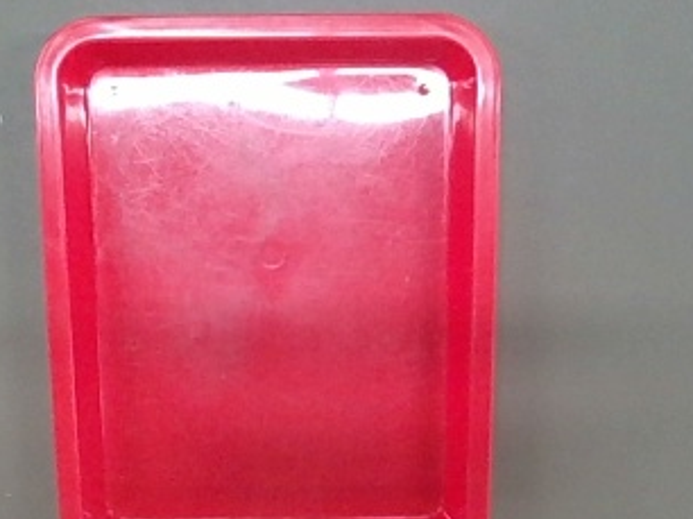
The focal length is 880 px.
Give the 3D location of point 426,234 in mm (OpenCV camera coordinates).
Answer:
(49, -14, 545)

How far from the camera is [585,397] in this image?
56.0cm

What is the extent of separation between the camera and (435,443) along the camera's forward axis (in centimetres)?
55.7

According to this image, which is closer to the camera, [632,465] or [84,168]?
[84,168]

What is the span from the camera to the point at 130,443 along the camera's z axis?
548mm

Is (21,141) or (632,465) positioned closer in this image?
(21,141)

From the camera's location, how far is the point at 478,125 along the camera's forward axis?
51.5 centimetres

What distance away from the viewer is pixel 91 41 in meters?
0.499

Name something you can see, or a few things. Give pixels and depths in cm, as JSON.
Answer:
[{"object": "plain red tray", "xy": [268, 295], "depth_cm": 54.4}]

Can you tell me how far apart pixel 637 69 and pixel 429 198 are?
0.146 m

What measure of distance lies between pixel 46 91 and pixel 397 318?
0.247 metres

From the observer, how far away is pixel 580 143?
0.545 metres

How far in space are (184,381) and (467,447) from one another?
18.1cm

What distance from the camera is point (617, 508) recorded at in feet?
1.860

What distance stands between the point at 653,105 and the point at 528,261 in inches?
4.69

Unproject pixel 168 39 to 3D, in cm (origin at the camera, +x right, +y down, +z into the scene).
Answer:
(-10.2, -12.4, 50.5)

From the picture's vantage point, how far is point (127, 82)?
1.732 feet
